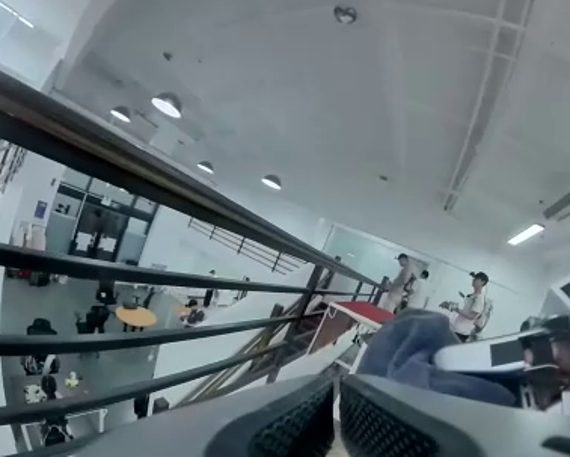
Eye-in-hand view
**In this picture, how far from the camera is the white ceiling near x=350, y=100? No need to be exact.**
3.5 meters.

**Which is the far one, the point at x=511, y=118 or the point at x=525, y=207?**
The point at x=525, y=207.

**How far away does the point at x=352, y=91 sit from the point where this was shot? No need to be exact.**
3.3 meters.

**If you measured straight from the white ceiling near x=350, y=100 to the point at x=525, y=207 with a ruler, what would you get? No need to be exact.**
4.1 meters.

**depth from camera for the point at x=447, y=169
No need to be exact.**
3.8 meters.

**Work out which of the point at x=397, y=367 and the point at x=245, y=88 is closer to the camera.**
The point at x=397, y=367.

